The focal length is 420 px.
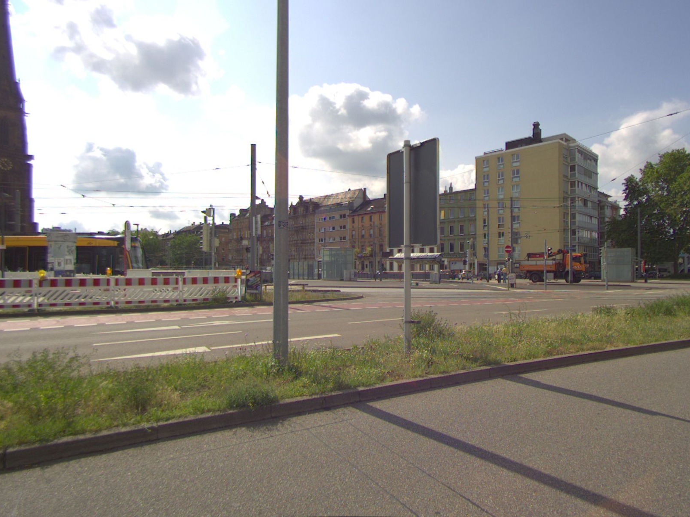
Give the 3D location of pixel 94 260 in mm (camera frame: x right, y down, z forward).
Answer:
(-13823, 95, 23742)

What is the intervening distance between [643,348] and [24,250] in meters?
28.2

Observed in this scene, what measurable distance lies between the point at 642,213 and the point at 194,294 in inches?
2928

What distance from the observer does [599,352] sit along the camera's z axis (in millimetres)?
6729

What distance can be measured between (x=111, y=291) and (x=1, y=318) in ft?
30.1

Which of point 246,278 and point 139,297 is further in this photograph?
point 246,278

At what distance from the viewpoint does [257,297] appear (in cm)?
1687

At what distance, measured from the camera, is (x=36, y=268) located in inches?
808

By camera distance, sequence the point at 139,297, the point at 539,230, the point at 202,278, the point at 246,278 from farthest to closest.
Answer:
the point at 539,230, the point at 246,278, the point at 202,278, the point at 139,297

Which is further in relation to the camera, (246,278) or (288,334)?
(246,278)

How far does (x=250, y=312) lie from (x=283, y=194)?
26.7 ft

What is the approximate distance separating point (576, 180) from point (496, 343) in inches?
3095

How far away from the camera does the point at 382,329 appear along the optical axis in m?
10.0

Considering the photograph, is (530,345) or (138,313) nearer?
(530,345)

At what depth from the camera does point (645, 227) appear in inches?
2920

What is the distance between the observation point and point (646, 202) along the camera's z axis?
68070 millimetres

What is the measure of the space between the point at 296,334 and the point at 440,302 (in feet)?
30.8

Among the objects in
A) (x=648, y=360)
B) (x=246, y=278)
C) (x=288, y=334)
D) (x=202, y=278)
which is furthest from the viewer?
(x=246, y=278)

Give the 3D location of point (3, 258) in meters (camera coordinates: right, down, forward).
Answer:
(-19.08, 0.00, 24.14)

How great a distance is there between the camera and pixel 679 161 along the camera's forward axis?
64.5 metres

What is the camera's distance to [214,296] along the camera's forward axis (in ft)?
53.3

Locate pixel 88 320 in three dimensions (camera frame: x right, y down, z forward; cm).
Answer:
(-666, 155, 1116)

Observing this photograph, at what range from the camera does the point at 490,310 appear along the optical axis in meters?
14.2
